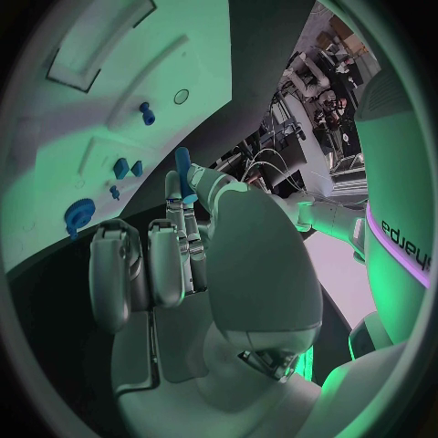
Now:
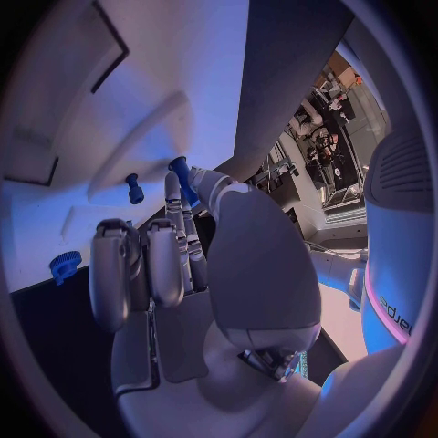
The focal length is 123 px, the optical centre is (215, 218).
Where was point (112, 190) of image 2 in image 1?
[128, 116]
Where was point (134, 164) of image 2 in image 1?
[148, 92]
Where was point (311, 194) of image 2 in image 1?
[319, 160]
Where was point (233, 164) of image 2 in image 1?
[233, 110]
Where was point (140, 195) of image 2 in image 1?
[152, 116]
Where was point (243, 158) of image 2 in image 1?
[243, 105]
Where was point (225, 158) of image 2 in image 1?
[225, 101]
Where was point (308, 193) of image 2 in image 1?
[316, 159]
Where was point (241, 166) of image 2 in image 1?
[242, 115]
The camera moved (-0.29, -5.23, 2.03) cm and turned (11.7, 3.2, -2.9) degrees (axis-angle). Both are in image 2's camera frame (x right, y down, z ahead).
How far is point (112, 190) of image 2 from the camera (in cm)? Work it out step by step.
In image 1: (128, 116)
Lens distortion: too large to triangulate
Estimated depth ≈ 9.0 cm
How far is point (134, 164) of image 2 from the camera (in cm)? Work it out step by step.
In image 1: (148, 92)
Lens distortion: too large to triangulate
Estimated depth ≈ 8.7 cm
